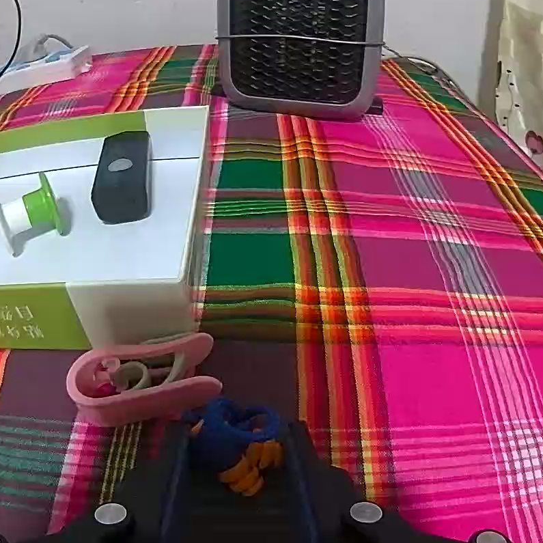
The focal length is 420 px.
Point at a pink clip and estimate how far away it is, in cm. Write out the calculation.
Position in the image: (92, 373)
Edge pixels: (69, 394), (192, 372)
Span in pixels = sqrt((192 - 69)^2 + (394 - 372)^2) = 125 px
Physical span ≈ 4.1 cm
Depth = focal length * physical span / span in pixels = 420 * 4.1 / 125 = 13.8 cm
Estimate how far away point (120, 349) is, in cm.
13.2
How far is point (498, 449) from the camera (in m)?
0.121
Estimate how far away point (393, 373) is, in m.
0.143
